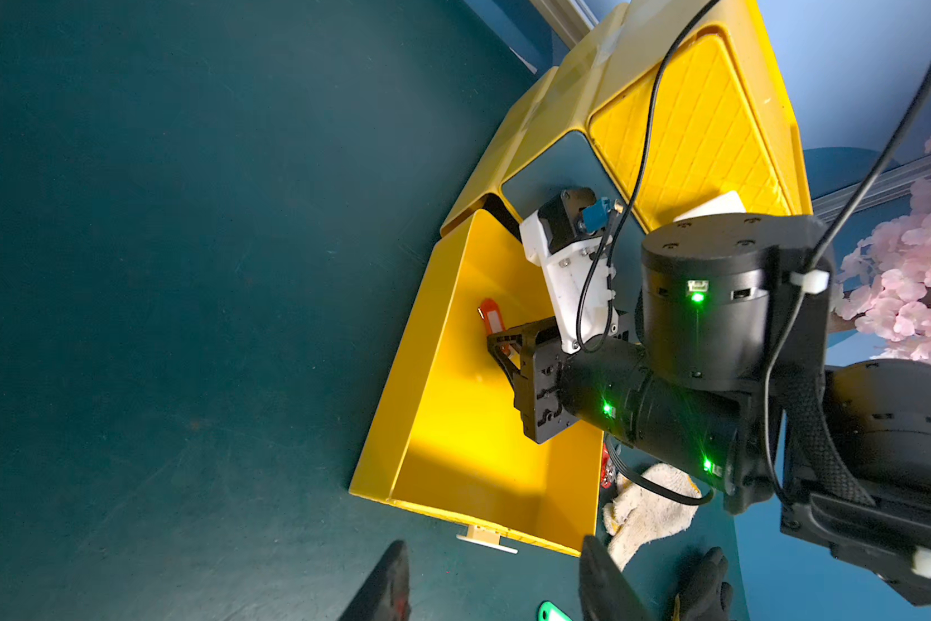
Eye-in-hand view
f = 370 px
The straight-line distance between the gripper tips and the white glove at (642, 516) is three hundred eighty-nine millimetres.
